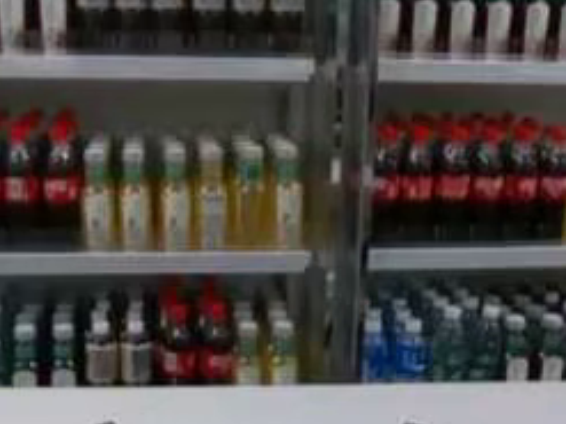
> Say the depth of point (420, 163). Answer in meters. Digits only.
1.49
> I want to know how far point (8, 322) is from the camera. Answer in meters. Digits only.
1.47
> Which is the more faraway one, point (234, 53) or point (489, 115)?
point (489, 115)
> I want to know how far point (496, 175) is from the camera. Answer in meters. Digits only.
1.52
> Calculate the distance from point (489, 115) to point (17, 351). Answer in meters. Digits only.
1.13
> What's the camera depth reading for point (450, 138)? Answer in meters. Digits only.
1.51
